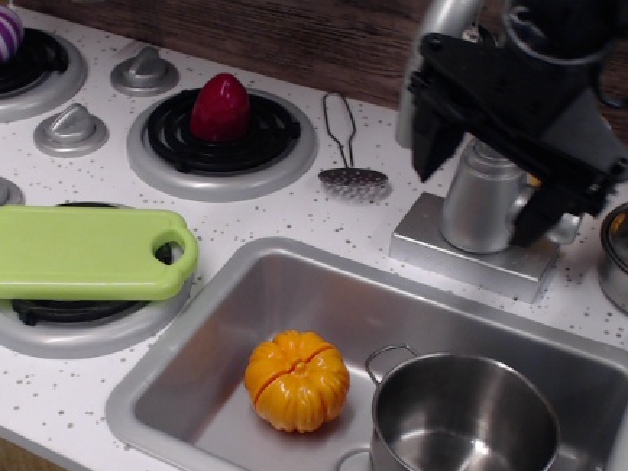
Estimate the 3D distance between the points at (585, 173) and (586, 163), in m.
0.011
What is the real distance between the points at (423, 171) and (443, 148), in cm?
1.4
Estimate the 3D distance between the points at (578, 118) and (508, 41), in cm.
5.7
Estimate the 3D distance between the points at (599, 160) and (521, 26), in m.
0.066
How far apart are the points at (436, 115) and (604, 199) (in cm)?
7.7
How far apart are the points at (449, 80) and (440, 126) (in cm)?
1.9
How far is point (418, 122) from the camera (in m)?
0.386
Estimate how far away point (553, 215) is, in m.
0.368
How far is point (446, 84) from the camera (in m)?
0.371
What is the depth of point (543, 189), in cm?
36.1
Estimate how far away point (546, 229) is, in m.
0.380
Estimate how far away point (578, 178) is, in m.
0.356
